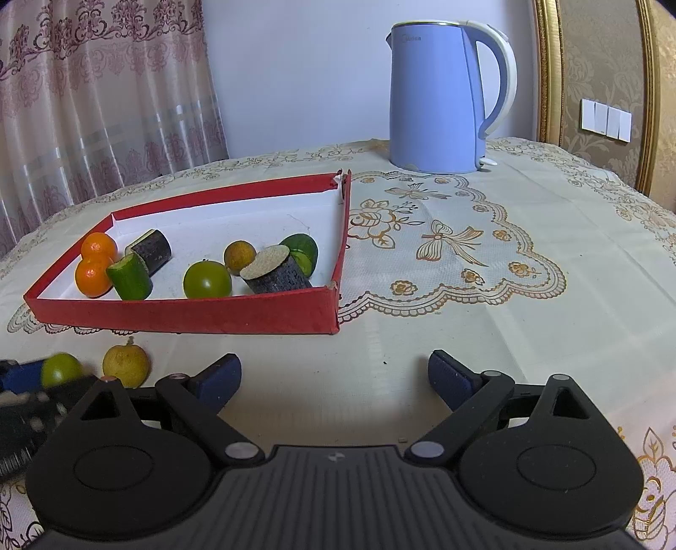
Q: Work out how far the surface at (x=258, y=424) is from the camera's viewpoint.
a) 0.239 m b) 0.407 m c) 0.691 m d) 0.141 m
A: d
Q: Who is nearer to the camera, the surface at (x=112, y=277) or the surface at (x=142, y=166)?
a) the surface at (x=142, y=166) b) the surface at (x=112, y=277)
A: b
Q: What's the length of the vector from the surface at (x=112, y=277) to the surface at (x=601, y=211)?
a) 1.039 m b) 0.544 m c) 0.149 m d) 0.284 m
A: b
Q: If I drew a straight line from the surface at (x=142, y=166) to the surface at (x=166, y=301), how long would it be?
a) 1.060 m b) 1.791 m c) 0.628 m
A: a
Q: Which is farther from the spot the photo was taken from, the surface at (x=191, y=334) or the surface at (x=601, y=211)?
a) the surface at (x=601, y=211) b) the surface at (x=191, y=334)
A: a
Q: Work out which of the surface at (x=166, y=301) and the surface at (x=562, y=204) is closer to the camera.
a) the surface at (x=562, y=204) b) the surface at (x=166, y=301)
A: b
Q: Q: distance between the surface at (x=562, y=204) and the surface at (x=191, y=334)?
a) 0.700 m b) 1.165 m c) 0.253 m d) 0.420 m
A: d
